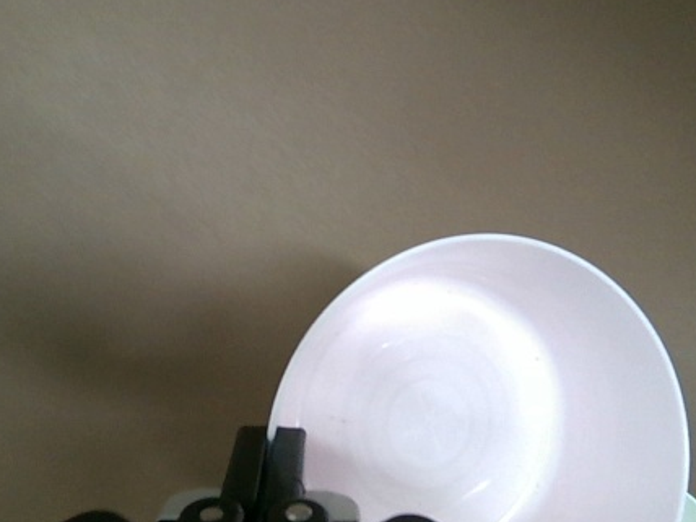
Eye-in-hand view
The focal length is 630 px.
Tell me the distance from the viewpoint to point <30, 451>. Use meters. Digits only.
0.271
depth of point <358, 98>
Use meters. Digits only.
0.299
Calculate the distance from point <526, 10> to point <565, 41>. Use meters. Digits only.
0.027
